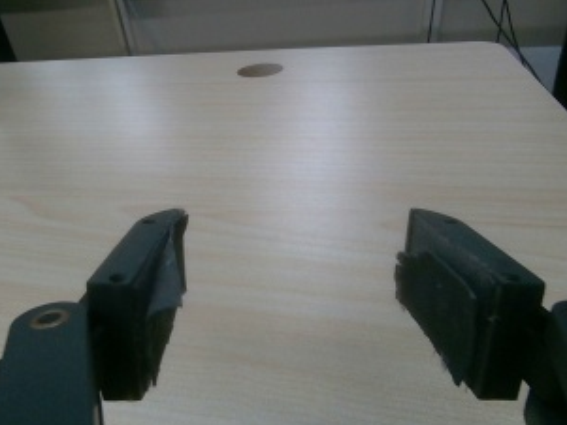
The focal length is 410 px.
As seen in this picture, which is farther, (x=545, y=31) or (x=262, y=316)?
(x=545, y=31)

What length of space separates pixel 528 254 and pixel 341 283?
87mm

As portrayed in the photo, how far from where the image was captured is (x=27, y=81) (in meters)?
0.478

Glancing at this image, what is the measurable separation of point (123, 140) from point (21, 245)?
5.15 inches

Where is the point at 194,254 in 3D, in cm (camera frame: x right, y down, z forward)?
(-4.5, 2.2, 20.6)

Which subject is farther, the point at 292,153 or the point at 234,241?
the point at 292,153

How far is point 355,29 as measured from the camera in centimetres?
155.7

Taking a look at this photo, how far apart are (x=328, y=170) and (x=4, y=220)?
0.204m

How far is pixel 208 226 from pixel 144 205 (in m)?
0.049

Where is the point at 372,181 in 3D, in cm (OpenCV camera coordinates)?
(5.3, -1.9, 25.3)

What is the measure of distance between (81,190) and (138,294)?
0.226 meters

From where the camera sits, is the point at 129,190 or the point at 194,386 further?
the point at 129,190

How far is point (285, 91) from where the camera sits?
15.25 inches

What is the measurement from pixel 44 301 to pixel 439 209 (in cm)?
20.4

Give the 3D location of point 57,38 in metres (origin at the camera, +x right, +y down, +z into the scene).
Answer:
(-0.980, -0.756, 1.701)

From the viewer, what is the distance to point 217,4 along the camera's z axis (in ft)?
5.119

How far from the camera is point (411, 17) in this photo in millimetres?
1503

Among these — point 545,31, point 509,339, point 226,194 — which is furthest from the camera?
point 545,31

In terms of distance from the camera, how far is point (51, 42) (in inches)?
67.34

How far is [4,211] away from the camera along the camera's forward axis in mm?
248

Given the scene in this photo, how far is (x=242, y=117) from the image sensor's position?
0.342 metres

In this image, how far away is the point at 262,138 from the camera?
0.309 metres

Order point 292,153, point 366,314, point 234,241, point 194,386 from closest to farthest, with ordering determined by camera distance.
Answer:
1. point 194,386
2. point 366,314
3. point 234,241
4. point 292,153
